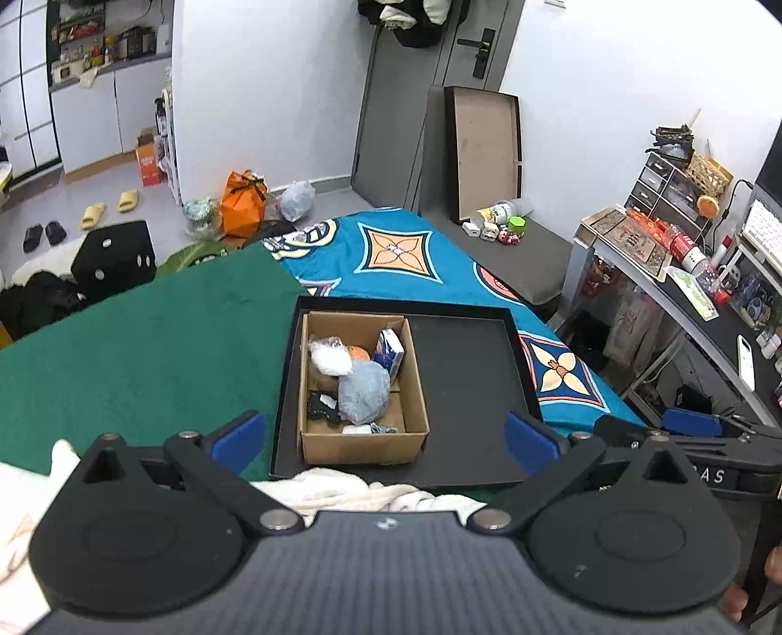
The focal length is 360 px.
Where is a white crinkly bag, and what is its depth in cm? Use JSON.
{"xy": [330, 359], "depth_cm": 48.8}
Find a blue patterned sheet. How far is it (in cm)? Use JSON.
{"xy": [416, 249], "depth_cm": 84.2}
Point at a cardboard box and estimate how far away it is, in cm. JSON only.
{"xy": [361, 447], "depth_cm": 42.5}
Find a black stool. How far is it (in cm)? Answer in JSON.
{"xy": [114, 257], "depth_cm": 99.0}
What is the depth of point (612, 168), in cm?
86.5
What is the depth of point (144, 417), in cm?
46.3
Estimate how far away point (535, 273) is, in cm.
91.6
